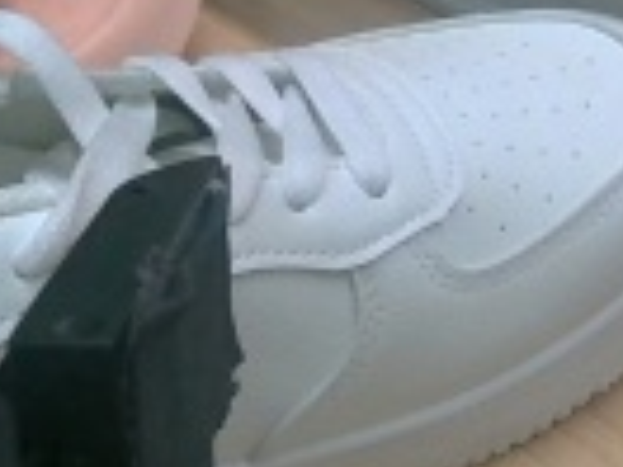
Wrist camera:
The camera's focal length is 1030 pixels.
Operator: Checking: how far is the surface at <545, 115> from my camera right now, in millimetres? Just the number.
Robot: 209
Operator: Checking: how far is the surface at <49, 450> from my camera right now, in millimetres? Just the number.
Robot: 76
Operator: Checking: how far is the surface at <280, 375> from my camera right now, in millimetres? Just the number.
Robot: 185
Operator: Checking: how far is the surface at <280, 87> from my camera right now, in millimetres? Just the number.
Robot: 202
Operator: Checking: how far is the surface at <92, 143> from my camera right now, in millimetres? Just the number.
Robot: 179
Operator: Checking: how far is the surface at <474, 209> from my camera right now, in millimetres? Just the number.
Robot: 193
